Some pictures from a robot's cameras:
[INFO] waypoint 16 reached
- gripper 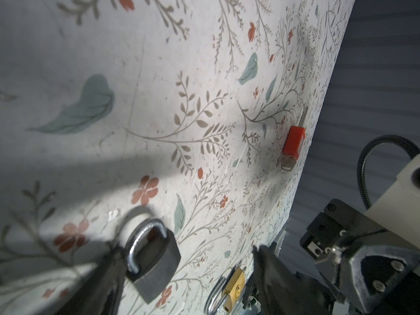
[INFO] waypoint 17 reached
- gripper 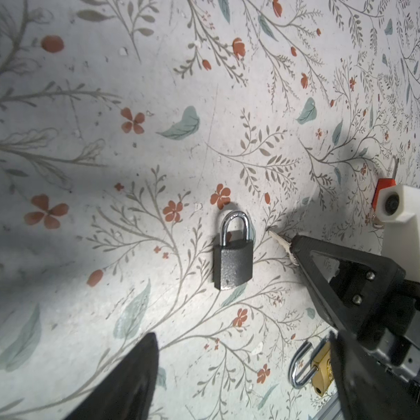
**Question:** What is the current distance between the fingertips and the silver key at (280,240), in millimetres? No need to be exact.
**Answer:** About 125 mm from the silver key at (280,240).

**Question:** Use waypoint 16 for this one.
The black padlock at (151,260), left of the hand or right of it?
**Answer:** Left, as far as I can tell.

